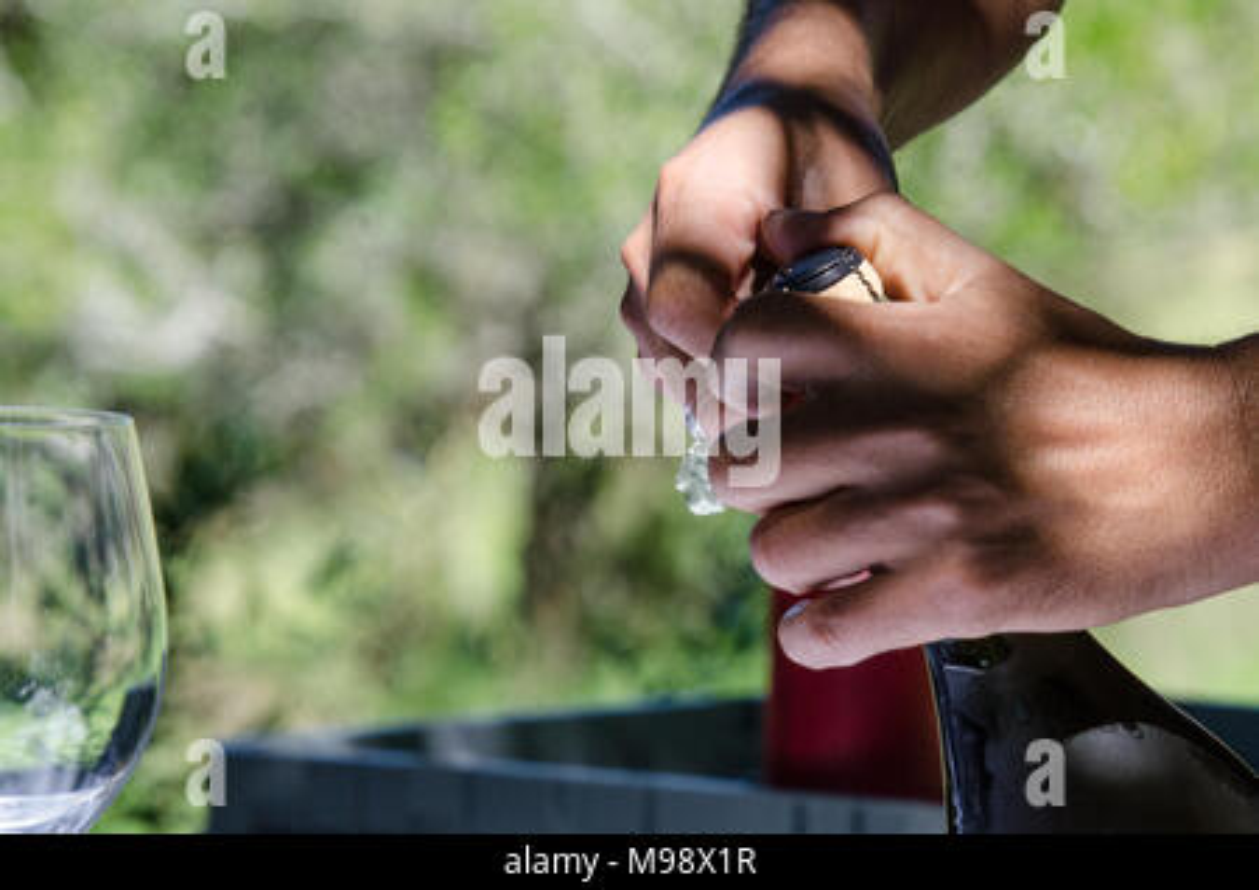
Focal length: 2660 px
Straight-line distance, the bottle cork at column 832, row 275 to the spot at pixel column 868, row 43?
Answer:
26.7 centimeters.
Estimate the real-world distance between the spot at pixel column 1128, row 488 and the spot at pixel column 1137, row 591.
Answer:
2.5 centimeters.
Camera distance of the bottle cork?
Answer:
67.2 centimeters.
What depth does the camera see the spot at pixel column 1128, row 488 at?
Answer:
63.9 centimeters.
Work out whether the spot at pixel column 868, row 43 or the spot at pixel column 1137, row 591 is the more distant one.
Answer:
The spot at pixel column 868, row 43.
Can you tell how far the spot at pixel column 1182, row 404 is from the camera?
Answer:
64.8 centimeters.
